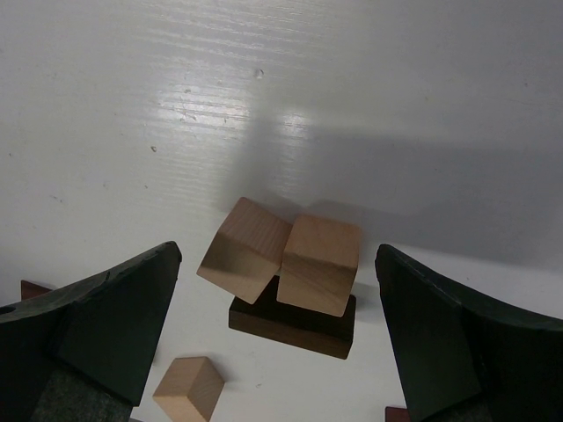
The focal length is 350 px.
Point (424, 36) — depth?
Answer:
11.4 cm.
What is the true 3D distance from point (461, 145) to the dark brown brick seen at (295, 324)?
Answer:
10.5 cm.
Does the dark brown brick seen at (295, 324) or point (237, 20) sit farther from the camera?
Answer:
The dark brown brick seen at (295, 324).
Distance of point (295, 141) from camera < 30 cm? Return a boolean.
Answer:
True
